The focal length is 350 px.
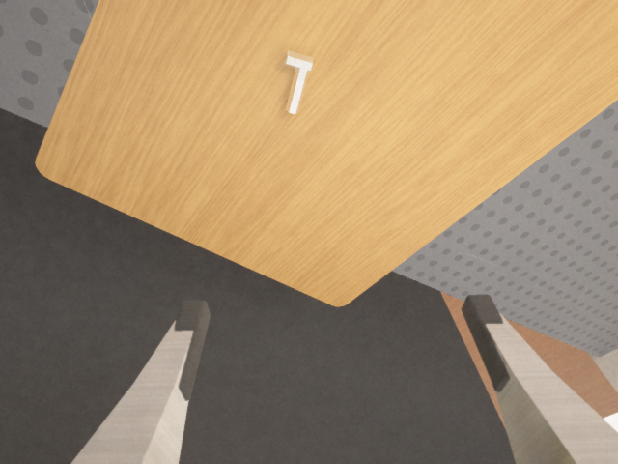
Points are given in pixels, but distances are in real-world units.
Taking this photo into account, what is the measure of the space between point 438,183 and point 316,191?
0.384 feet

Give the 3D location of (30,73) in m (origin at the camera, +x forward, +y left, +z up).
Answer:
(0.238, 0.186, 0.105)

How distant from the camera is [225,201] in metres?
0.320

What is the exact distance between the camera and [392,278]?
902 mm

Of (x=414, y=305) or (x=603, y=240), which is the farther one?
(x=414, y=305)

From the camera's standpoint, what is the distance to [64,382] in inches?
14.51

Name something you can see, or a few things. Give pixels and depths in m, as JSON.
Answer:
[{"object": "hex key", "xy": [298, 79], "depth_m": 0.246}]

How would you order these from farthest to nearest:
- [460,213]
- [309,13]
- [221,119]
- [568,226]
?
[568,226] > [460,213] > [221,119] > [309,13]

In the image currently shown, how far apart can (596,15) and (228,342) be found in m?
0.520

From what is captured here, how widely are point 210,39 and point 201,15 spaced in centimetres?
1.4

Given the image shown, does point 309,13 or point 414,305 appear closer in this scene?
point 309,13

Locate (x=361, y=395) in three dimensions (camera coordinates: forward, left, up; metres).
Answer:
(0.577, -0.088, -0.272)

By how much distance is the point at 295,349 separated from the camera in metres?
0.568

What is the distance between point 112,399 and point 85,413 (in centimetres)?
2.6

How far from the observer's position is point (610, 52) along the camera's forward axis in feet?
0.858

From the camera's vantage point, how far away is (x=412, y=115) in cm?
28.1

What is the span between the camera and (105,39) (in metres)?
0.228

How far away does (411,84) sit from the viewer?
26.4 cm
